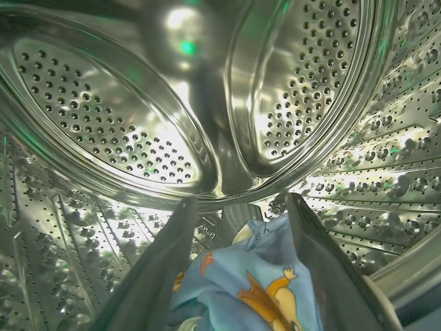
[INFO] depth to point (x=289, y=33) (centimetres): 29.6
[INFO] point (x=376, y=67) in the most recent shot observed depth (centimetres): 27.6
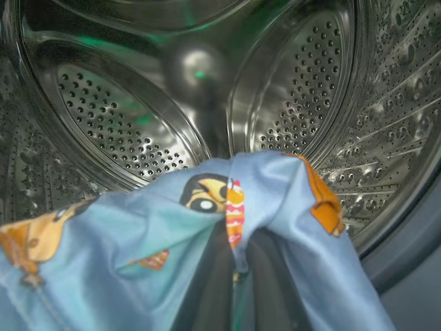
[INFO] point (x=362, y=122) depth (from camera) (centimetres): 30.7
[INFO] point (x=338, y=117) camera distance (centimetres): 35.1
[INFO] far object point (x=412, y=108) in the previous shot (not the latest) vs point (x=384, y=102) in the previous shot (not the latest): point (x=384, y=102) in the previous shot (not the latest)
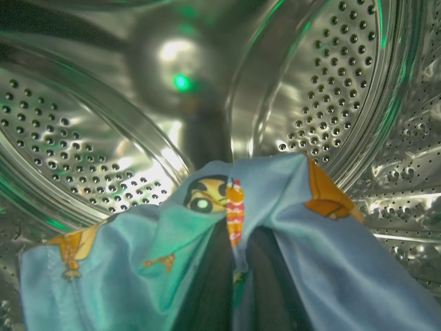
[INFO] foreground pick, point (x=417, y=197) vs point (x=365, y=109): point (x=417, y=197)
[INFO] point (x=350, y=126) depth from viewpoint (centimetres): 27.9
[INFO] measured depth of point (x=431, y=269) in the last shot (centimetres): 17.8
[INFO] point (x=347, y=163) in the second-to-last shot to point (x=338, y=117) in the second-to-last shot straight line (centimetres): 7.9
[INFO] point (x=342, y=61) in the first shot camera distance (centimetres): 29.8
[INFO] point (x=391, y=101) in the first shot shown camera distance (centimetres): 25.8
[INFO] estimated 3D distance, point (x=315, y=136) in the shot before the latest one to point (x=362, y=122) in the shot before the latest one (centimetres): 8.4
